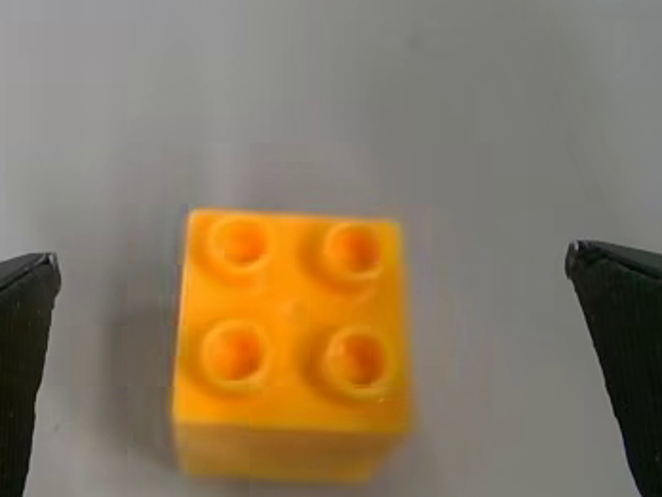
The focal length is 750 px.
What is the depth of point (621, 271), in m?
0.089
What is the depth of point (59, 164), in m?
0.163
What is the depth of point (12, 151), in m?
0.164
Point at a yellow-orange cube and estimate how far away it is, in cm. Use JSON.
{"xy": [293, 391], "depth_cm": 10.9}
